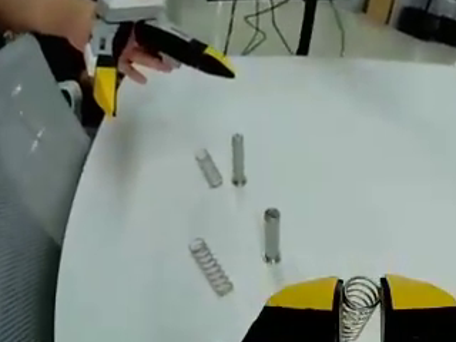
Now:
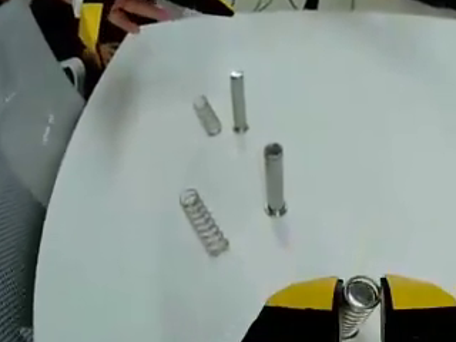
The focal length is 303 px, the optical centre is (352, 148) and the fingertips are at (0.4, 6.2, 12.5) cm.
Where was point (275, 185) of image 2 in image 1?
[272, 239]
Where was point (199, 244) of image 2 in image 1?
[207, 285]
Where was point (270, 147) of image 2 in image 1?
[269, 211]
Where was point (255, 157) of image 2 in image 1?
[254, 212]
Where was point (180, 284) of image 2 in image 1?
[191, 318]
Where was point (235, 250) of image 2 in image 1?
[238, 291]
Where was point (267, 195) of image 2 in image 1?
[264, 246]
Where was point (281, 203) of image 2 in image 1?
[276, 252]
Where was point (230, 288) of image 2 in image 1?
[234, 323]
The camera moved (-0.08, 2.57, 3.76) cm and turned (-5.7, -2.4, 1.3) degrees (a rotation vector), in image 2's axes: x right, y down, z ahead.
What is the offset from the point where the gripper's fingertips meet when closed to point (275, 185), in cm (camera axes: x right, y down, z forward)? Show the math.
In image 1: (272, 239)
Lens distortion: too large to triangulate
Estimated depth ≈ 19.0 cm
Right of the camera = (x - centre x) × depth / focal length = (275 - 352) × 19.0 / 303 = -4.8 cm
Down from the camera = (y - centre y) × depth / focal length = (185 - 148) × 19.0 / 303 = 2.3 cm
From the fingertips = (right, down, depth) - fingertips = (-4.8, 2.3, 19.0) - (0.4, 6.2, 12.5) = (-5.2, -3.9, 6.5) cm
Between the fingers? no
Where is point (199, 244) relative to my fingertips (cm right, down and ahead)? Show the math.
In image 1: (207, 285)
Lens distortion: too large to triangulate
Estimated depth ≈ 17.5 cm
Right of the camera ≈ -10.1 cm
Down from the camera ≈ 6.4 cm
From the fingertips = (right, down, depth) - fingertips = (-10.1, 6.4, 17.5) - (0.4, 6.2, 12.5) = (-10.5, 0.2, 5.0) cm
Between the fingers? no
